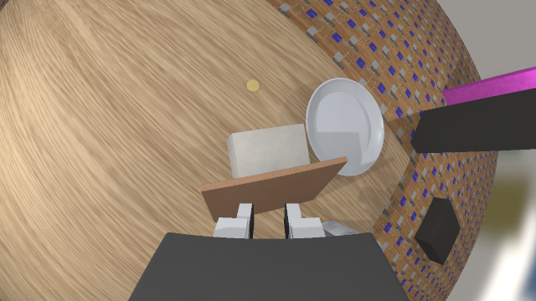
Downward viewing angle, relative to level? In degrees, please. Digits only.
75
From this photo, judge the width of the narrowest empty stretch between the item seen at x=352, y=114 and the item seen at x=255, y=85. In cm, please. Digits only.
7.7
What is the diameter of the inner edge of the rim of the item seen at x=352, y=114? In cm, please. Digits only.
16.1
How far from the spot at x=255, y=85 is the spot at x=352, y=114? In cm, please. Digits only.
17.6
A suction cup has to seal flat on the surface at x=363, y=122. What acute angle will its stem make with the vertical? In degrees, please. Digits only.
0
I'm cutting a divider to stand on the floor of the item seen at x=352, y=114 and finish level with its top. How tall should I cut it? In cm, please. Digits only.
1.5
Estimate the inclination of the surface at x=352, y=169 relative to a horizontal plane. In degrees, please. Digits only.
39
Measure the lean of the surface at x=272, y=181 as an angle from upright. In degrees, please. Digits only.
33
